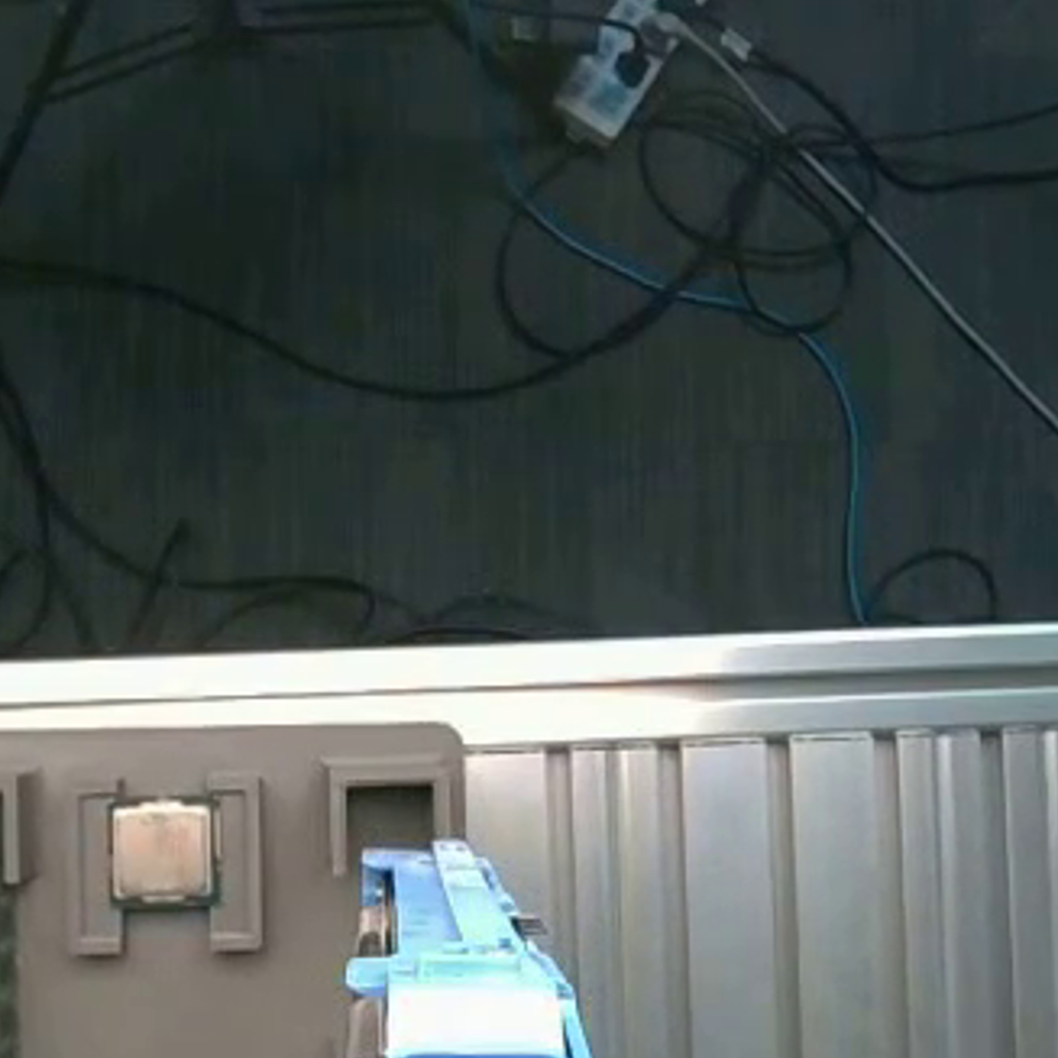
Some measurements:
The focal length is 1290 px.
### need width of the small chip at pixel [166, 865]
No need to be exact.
Approximately 33 millimetres

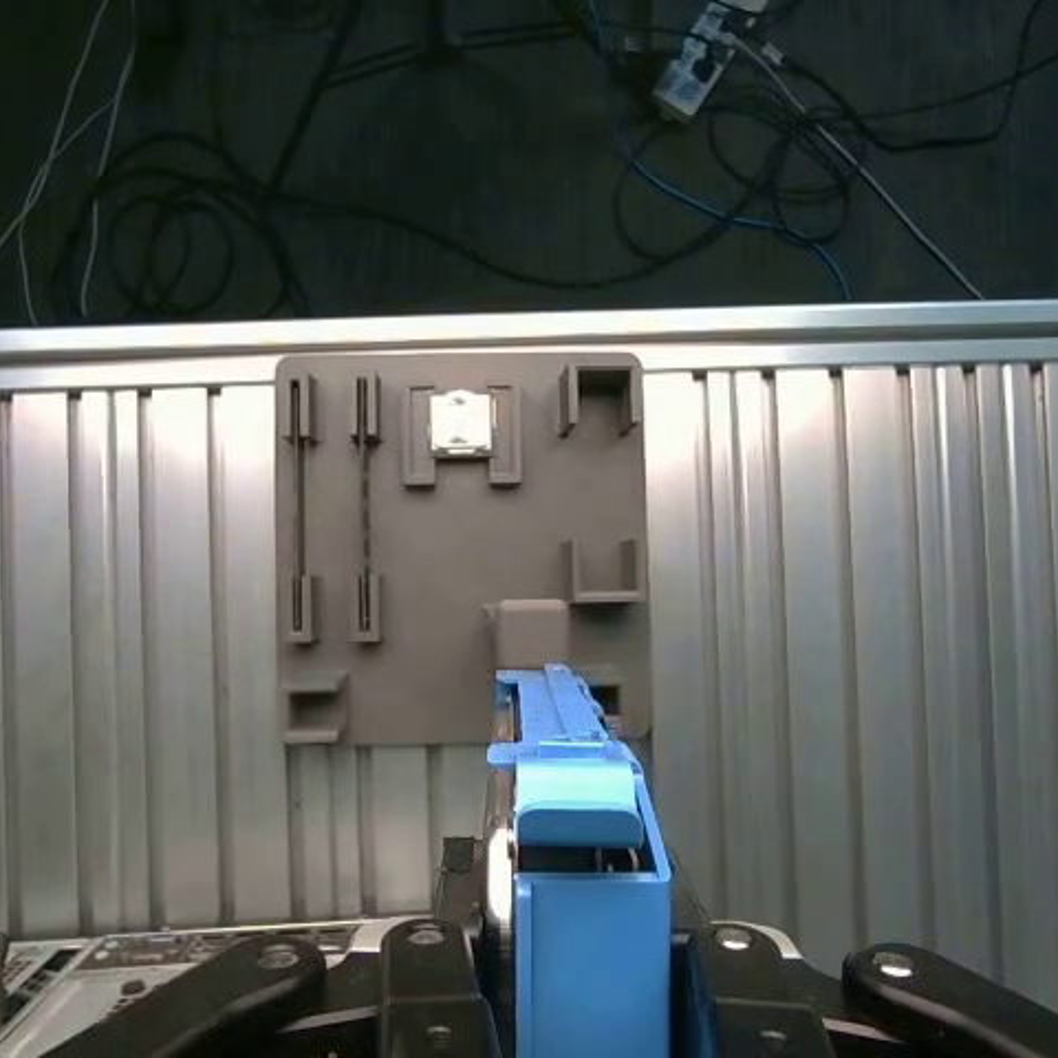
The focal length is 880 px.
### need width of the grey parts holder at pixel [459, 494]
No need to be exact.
Approximately 198 millimetres

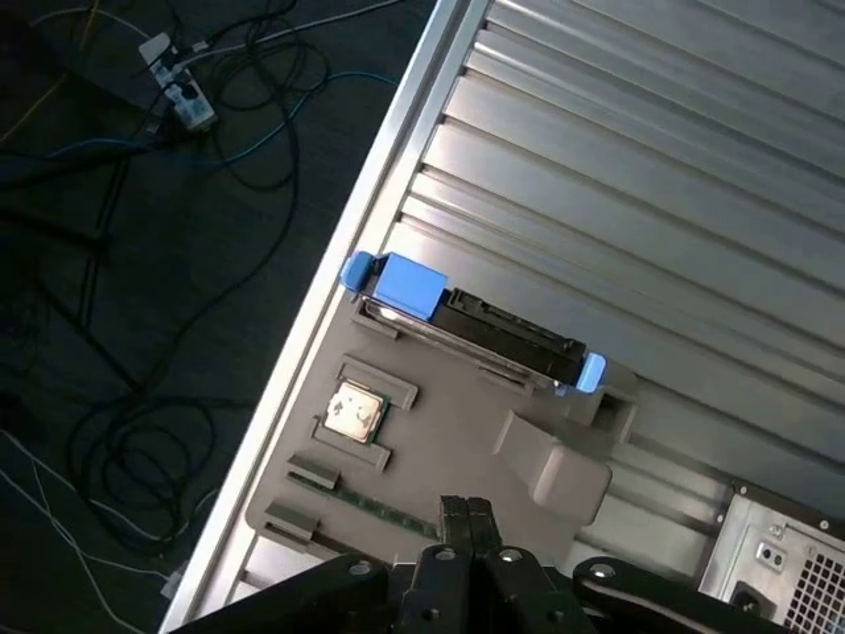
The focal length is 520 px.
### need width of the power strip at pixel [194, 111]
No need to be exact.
Approximately 73 millimetres

